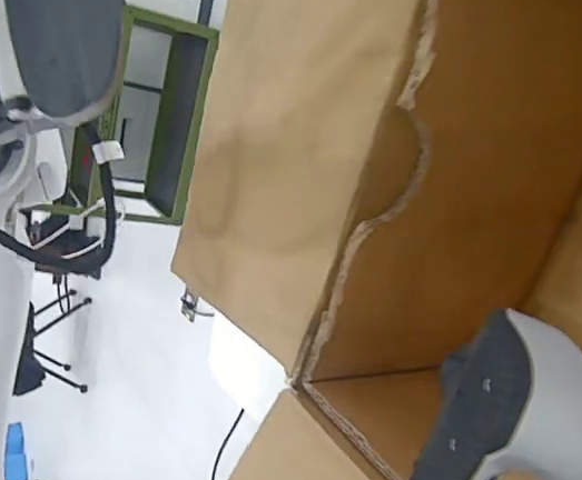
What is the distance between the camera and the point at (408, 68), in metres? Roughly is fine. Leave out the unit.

0.22

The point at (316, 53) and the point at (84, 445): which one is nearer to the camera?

point at (316, 53)

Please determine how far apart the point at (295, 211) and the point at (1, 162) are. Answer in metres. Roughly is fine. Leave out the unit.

0.15

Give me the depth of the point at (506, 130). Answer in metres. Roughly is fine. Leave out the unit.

0.26

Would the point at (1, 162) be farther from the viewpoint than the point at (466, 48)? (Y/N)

Y

